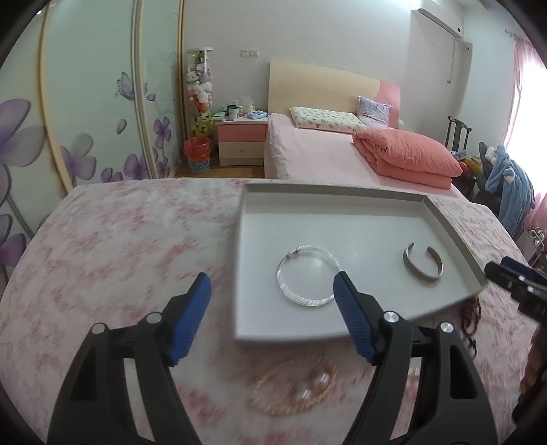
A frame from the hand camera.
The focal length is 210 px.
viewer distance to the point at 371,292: 0.20 m
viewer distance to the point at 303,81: 1.74 m
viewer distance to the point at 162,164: 1.58 m
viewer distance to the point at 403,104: 1.90 m
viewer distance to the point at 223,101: 1.87 m
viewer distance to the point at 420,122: 2.02 m
